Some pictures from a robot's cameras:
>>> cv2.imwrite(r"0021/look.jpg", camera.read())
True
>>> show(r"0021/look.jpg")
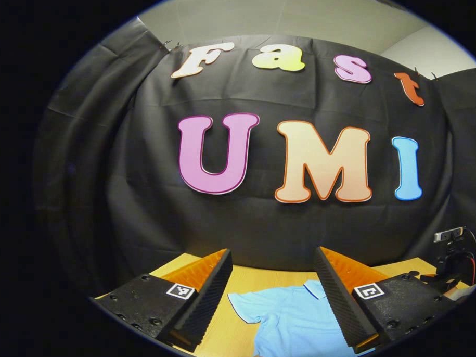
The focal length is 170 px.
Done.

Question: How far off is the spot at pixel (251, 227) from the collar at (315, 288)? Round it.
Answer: Around 31cm

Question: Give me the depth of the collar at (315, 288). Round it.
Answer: Around 36cm

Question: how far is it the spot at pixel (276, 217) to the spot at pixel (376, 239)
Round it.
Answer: Around 40cm

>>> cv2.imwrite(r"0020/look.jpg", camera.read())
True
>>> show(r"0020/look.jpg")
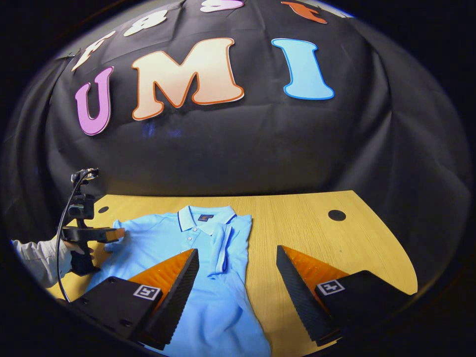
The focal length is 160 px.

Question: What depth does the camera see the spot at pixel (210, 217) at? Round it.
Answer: Around 43cm

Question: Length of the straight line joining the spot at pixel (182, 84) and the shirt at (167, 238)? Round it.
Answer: Around 48cm

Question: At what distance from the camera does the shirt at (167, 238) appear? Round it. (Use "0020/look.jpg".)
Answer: Around 34cm

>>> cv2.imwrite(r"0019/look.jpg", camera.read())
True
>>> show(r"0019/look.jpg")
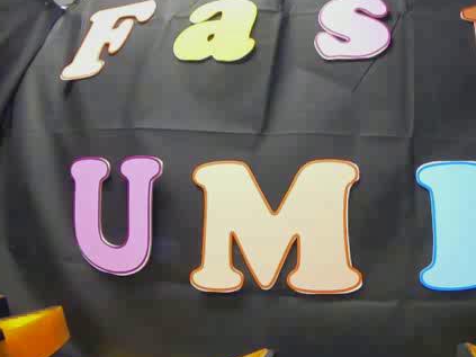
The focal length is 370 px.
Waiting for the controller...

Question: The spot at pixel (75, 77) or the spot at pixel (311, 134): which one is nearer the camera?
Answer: The spot at pixel (311, 134)

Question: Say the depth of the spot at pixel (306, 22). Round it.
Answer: Around 88cm

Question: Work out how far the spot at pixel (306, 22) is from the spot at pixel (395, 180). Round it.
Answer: Around 54cm

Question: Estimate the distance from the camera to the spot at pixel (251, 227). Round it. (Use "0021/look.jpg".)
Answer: Around 52cm

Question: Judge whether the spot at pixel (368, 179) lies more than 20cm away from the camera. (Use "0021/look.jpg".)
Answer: Yes

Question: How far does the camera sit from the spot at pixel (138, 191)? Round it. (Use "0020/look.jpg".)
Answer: Around 54cm

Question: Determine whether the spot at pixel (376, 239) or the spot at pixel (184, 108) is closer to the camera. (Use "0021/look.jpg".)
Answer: The spot at pixel (376, 239)

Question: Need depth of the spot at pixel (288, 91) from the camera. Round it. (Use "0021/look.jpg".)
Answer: Around 53cm

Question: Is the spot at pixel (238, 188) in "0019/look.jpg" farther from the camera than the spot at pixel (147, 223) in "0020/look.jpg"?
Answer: Yes

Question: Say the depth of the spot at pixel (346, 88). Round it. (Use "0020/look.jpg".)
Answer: Around 35cm

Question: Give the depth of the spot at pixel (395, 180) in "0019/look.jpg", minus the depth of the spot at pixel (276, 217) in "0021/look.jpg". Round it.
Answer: 20cm

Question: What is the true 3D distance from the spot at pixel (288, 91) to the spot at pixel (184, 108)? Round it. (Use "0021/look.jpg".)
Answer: Around 42cm

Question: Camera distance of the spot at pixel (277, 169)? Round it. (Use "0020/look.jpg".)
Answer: Around 49cm

